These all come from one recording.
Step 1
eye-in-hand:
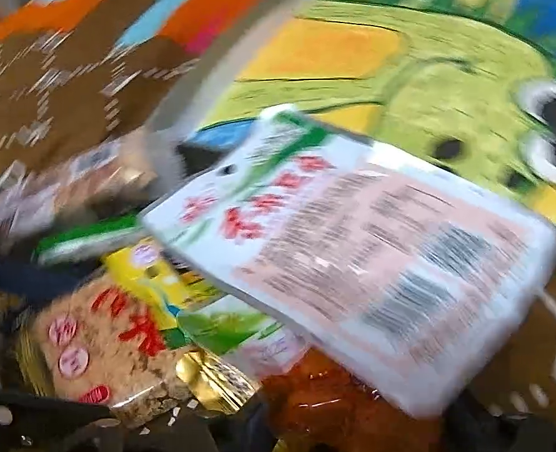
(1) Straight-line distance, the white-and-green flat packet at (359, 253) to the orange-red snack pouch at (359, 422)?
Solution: The distance of the white-and-green flat packet at (359, 253) from the orange-red snack pouch at (359, 422) is about 2.4 in.
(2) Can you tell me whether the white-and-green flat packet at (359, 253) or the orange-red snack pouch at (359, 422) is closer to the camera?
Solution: Between the white-and-green flat packet at (359, 253) and the orange-red snack pouch at (359, 422), the one closer to the camera is the orange-red snack pouch.
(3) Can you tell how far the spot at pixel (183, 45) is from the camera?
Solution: Measured from the camera, the spot at pixel (183, 45) is 14.5 in away.
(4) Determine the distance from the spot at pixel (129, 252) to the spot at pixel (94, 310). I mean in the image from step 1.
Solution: Straight-line distance, the spot at pixel (129, 252) to the spot at pixel (94, 310): 1.3 in.
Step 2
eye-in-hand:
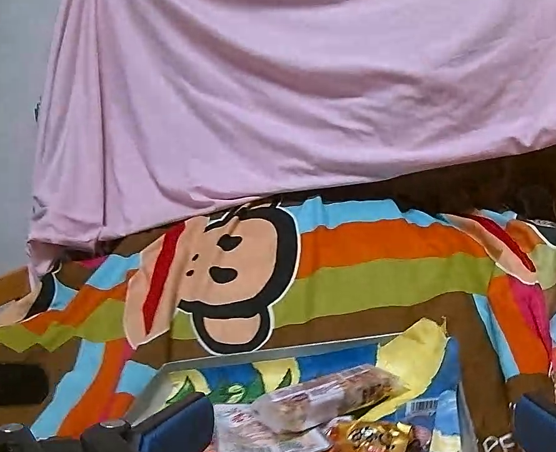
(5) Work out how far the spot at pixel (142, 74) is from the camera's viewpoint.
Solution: The camera is separated from the spot at pixel (142, 74) by 39.6 in.
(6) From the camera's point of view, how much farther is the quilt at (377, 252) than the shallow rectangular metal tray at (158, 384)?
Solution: Relative to the shallow rectangular metal tray at (158, 384), the quilt at (377, 252) is further back by 3.6 in.
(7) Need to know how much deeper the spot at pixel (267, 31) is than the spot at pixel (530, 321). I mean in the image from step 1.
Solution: Relative to the spot at pixel (530, 321), the spot at pixel (267, 31) is further back by 7.7 in.
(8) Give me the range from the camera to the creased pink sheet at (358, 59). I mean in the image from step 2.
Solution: The depth at the creased pink sheet at (358, 59) is 28.3 in.
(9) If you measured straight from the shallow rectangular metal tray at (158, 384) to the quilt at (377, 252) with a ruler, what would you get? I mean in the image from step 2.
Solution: A straight line from the shallow rectangular metal tray at (158, 384) to the quilt at (377, 252) would be 13.2 in long.
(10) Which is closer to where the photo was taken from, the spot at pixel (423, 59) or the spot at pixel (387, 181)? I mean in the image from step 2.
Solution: For the spot at pixel (423, 59) versus the spot at pixel (387, 181), closer to the camera is the spot at pixel (423, 59).
